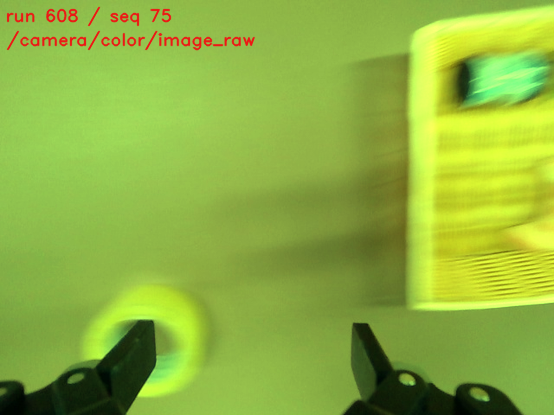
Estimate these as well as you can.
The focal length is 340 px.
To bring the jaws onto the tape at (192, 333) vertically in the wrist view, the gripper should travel 10.0cm down.
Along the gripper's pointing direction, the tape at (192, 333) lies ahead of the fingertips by 19.4cm.
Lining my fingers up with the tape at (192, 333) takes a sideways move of 8.3cm to the left.
